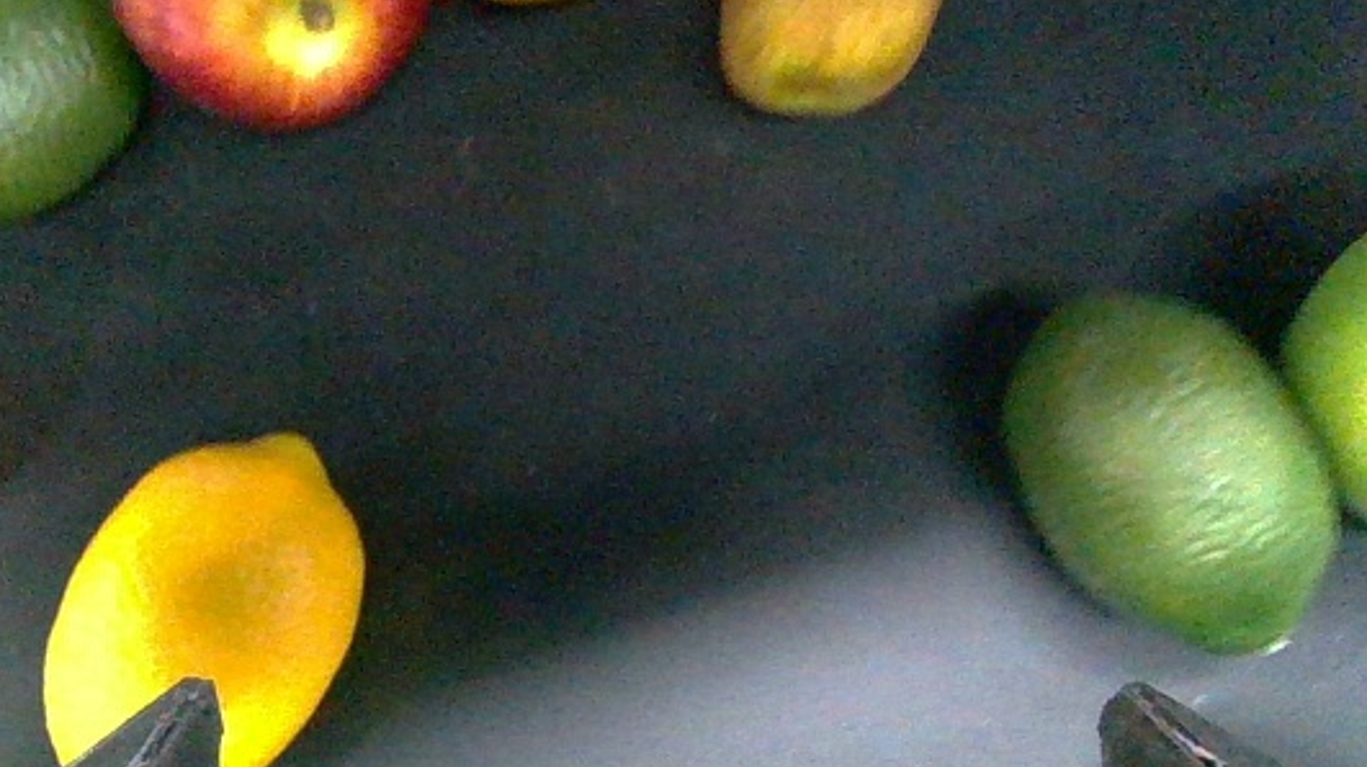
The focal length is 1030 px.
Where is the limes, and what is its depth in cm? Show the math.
Pixel: (1167, 467)
Edge pixels: (1100, 601), (1241, 338)
Size in the image = √((1241 - 1100)² + (601 - 338)²) = 298 px
True size ≈ 6.3 cm
Depth = focal length × true size / size in the image = 1030 × 6.3 / 298 = 21.8 cm
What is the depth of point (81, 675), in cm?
21.8
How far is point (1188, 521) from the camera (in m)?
0.209
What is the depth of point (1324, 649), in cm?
23.9
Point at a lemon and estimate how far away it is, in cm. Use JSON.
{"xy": [212, 603], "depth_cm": 21.3}
